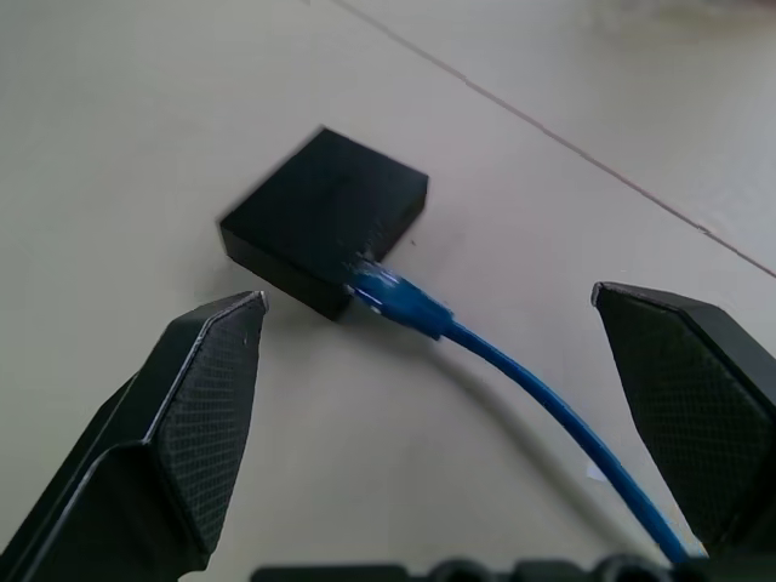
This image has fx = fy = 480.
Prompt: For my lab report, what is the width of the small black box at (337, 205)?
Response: Around 4.6 cm

